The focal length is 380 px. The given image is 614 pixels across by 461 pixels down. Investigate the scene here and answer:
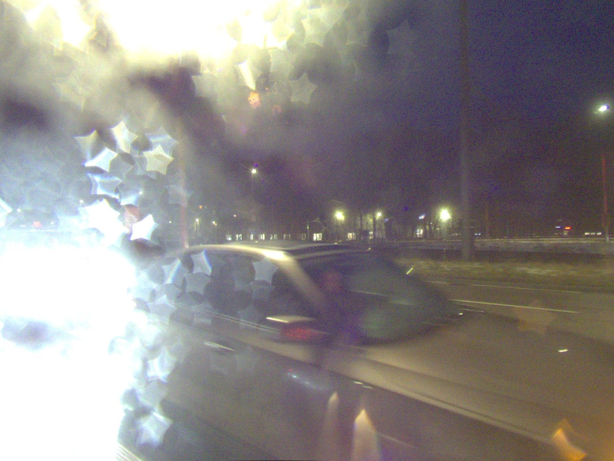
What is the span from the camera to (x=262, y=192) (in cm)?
6567

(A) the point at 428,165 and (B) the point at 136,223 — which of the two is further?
(A) the point at 428,165

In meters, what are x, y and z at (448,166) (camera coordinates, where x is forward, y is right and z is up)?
(49.45, 17.66, 7.78)

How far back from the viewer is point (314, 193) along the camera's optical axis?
65.5 meters

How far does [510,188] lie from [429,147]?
12823 mm

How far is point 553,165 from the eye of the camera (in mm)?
49184

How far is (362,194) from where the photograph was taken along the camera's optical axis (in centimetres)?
5382

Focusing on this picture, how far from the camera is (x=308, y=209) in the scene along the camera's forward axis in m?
59.4

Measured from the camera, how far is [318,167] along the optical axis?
67.7m

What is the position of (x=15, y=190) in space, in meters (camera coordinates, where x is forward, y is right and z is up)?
(23.24, -18.70, 2.46)

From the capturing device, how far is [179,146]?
26.3 ft

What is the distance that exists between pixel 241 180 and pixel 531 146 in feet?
142

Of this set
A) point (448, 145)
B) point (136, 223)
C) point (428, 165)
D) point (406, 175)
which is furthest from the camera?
point (428, 165)

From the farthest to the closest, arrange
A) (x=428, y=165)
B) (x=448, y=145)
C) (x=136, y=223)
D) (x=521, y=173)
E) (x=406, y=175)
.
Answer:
(x=428, y=165)
(x=406, y=175)
(x=448, y=145)
(x=521, y=173)
(x=136, y=223)

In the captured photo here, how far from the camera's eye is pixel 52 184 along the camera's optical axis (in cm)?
4729

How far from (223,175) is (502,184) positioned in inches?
1914

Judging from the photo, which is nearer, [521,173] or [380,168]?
[521,173]

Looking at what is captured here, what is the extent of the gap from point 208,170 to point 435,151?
127ft

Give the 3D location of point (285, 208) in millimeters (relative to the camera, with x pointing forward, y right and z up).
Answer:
(60170, -3433, 3302)

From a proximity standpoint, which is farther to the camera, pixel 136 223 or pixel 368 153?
pixel 368 153

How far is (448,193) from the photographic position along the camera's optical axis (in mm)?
45170

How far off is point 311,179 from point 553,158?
31.7m

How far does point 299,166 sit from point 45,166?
3537 cm
